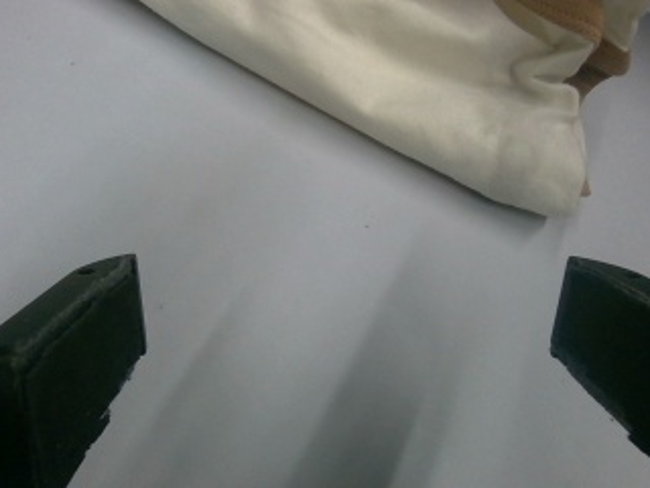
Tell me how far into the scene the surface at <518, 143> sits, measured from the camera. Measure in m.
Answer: 0.160 metres
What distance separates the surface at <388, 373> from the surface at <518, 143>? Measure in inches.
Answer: 3.7 inches
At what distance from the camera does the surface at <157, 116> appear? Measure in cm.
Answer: 16.0 centimetres
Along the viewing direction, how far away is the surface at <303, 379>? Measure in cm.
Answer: 12.7 centimetres
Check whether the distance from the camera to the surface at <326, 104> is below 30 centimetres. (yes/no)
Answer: yes
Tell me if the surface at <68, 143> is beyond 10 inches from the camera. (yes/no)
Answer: no
